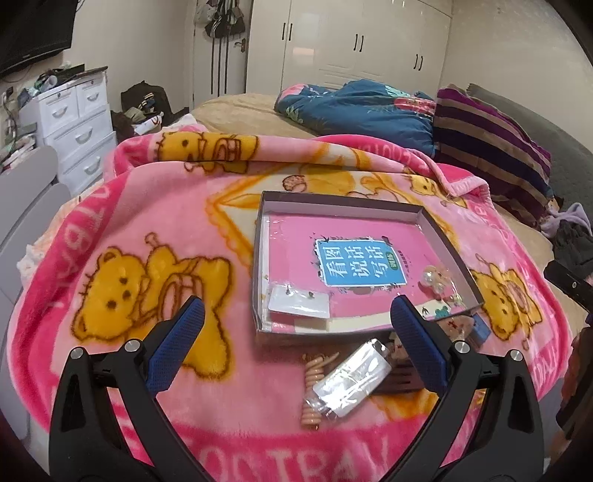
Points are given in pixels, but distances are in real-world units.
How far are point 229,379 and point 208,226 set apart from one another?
0.22m

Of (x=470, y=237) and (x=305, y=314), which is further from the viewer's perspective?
(x=470, y=237)

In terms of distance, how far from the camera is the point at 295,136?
2.388 ft

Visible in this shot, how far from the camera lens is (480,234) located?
0.40 m

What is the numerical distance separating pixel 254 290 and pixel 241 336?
5.3 centimetres

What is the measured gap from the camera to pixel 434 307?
0.26 metres

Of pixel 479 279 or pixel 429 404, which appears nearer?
pixel 429 404

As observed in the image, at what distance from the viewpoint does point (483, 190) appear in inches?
21.55

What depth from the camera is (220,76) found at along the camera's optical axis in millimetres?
2393

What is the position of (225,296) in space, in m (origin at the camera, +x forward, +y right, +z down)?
(0.247, -0.081, 0.068)

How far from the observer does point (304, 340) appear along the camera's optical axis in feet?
0.64

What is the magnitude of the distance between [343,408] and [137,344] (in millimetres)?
171

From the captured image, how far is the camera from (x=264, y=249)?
305mm

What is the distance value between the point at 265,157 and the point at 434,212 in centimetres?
39.0

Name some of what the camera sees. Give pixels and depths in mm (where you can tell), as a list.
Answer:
- clear bag (299, 303)
- grey chair (26, 208)
- blue quilt (363, 108): 638 mm
- pearly hair clip (436, 277): 271 mm
- shallow grey box lid (261, 237)
- coiled peach hair tie (315, 386)

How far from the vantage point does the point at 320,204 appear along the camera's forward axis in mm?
369

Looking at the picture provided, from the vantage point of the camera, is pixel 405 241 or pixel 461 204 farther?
pixel 461 204

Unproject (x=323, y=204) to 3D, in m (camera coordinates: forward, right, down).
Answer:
(0.370, 0.044, -0.052)
